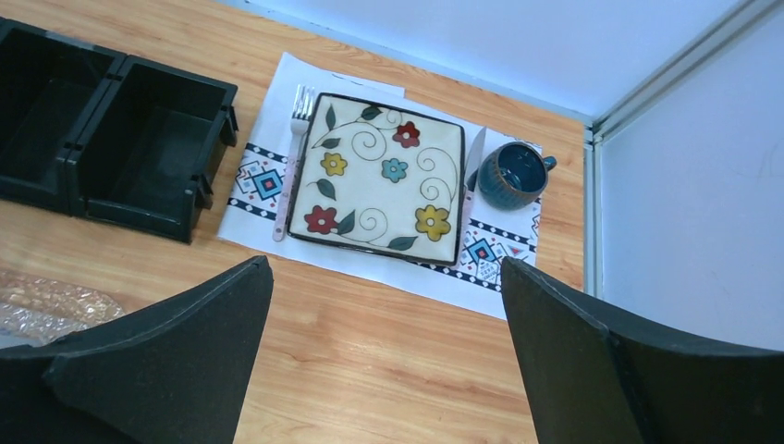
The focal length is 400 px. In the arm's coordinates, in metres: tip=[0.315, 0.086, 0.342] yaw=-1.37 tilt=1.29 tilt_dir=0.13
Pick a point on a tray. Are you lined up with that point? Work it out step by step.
Tray: pixel (376, 194)
Spot straight below the gripper: (319, 350)
Offset right in the image ≈ 0.059 m
Offset up in the image ≈ 0.191 m
Image right, in the arm's axes = (cos(yaw), sin(yaw)) = (cos(-1.37), sin(-1.37)) = (0.199, -0.980)
Image up, in the arm's axes = (-sin(yaw), cos(yaw)) = (0.980, 0.199)
Move = offset right × image right + offset up × image up = 0.059 × (0.199, -0.980) + 0.191 × (0.980, 0.199) = (0.199, -0.020) m
Goal = tip + move = (0.315, 0.086) + (0.199, -0.020) = (0.514, 0.066) m
Distance to move = √(0.199² + (-0.020)²) = 0.200 m
Lined up (within 0.02 m)? 0.200 ≥ 0.02, so no
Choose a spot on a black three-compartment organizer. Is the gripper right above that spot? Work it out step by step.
Black three-compartment organizer: pixel (118, 122)
Spot straight below the gripper: (319, 350)
Offset right in the image ≈ -0.237 m
Offset up in the image ≈ 0.227 m
Image right, in the arm's axes = (cos(yaw), sin(yaw)) = (cos(-1.37), sin(-1.37)) = (0.199, -0.980)
Image up, in the arm's axes = (-sin(yaw), cos(yaw)) = (0.980, 0.199)
Move = offset right × image right + offset up × image up = -0.237 × (0.199, -0.980) + 0.227 × (0.980, 0.199) = (0.175, 0.277) m
Goal = tip + move = (0.315, 0.086) + (0.175, 0.277) = (0.490, 0.363) m
Distance to move = √(0.175² + 0.277²) = 0.328 m
Lined up (within 0.02 m)? 0.328 ≥ 0.02, so no
